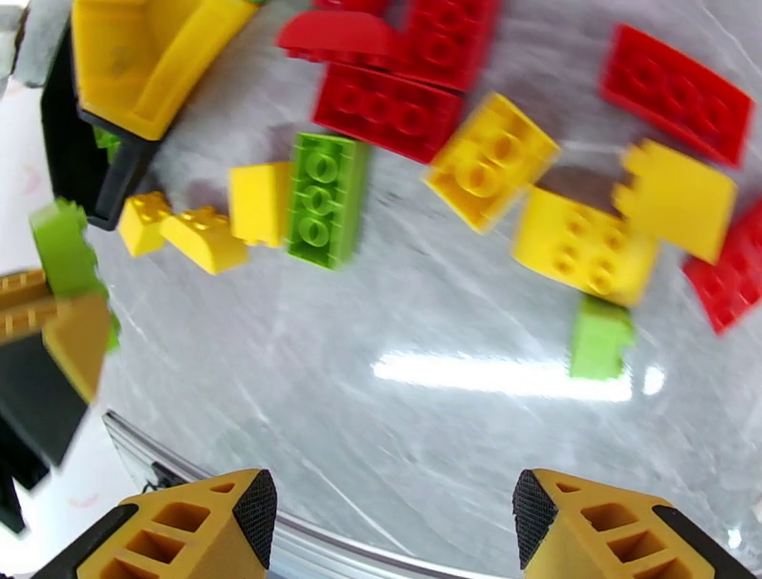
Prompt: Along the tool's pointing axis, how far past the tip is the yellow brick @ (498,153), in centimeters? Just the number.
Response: 9.6

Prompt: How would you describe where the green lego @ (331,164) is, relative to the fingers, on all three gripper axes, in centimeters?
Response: 3.0 to the left; 5.5 up; 12.8 forward

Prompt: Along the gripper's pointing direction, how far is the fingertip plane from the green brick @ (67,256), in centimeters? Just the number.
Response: 4.2

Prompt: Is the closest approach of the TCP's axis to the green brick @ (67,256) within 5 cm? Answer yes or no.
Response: No.

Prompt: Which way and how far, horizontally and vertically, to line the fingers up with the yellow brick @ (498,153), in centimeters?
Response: 3.9 to the right; 6.6 up

